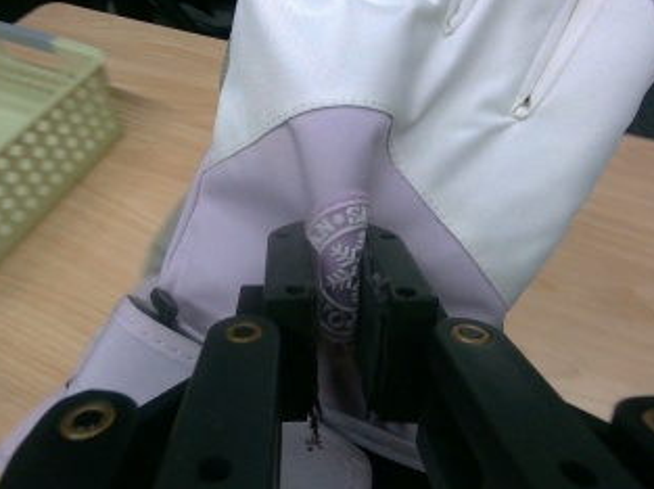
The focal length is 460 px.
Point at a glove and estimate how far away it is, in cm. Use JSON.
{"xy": [425, 109], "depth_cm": 10.9}
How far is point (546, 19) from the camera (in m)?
0.110
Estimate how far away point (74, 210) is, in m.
0.397
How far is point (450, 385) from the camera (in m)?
0.064
